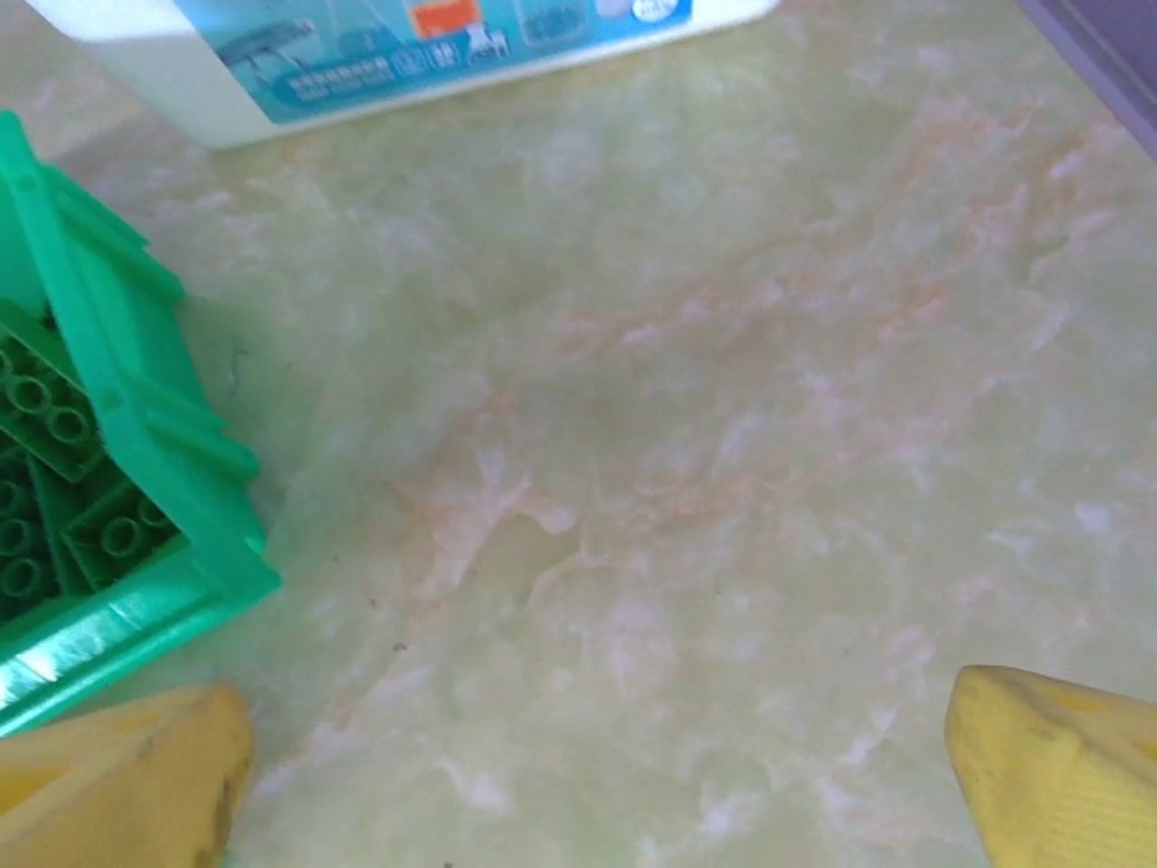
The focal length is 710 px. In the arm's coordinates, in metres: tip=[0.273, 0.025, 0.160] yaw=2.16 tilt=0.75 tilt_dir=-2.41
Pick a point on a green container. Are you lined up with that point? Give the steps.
Green container: pixel (131, 528)
Going straight down, the gripper lands at: (656, 679)
Error right in the image ≈ -0.185 m
Error up in the image ≈ 0.055 m
Image right, in the arm's axes = (cos(yaw), sin(yaw)) = (cos(2.16), sin(2.16)) = (-0.556, 0.831)
Image up, in the arm's axes = (-sin(yaw), cos(yaw)) = (-0.831, -0.556)
Move = error right * image right + error up * image up = -0.185 * (-0.556, 0.831) + 0.055 * (-0.831, -0.556) = (0.057, -0.184) m
Target = tip + move = (0.273, 0.025) + (0.057, -0.184) = (0.330, -0.159) m
Distance to move = sqrt(0.057^2 + (-0.184)^2) = 0.193 m
Lined up (within 0.02 m)? 0.193 >= 0.02, so no
